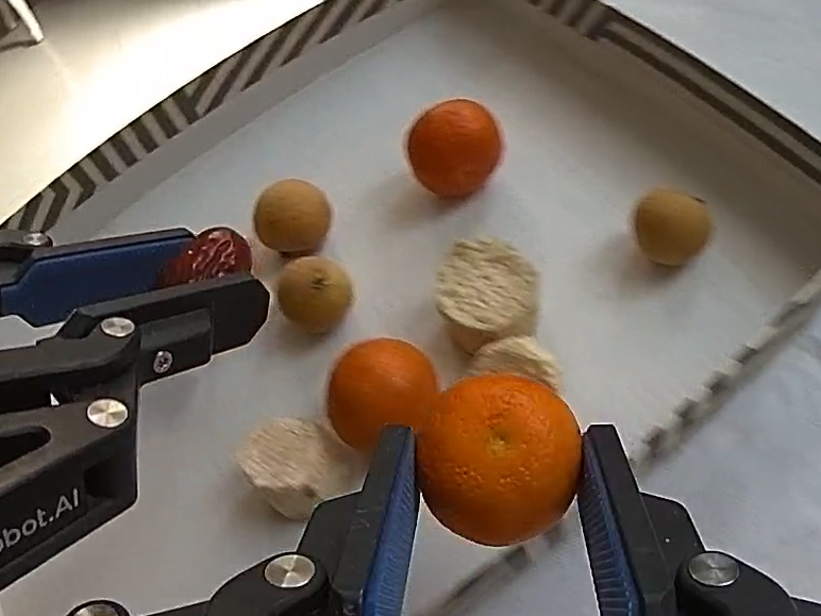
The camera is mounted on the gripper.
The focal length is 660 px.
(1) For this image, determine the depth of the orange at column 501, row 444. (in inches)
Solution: 4.3
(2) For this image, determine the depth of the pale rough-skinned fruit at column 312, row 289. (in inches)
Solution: 7.7
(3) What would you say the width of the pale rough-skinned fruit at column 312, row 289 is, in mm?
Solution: 24
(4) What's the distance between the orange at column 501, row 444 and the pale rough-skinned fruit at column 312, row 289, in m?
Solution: 0.106
